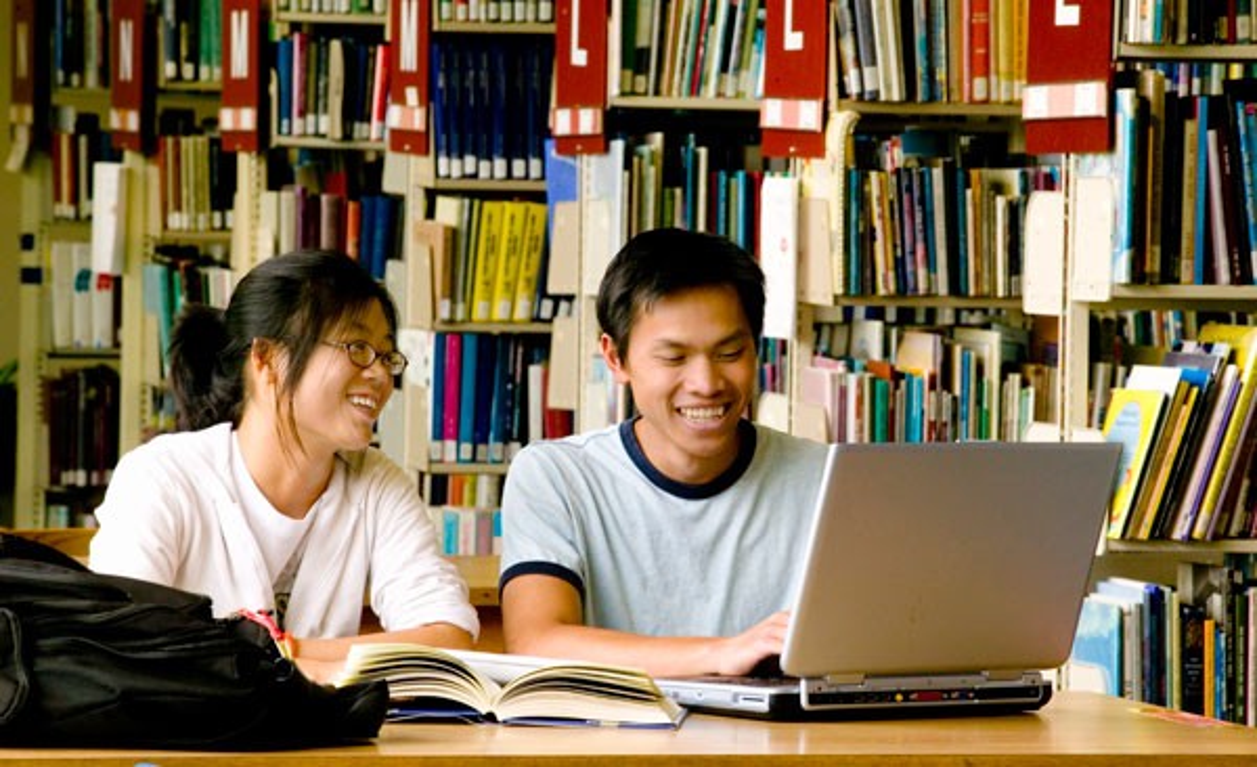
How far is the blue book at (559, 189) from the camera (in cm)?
914.8
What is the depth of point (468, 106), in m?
10.339
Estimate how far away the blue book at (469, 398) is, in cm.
1020.9
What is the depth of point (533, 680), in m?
3.502
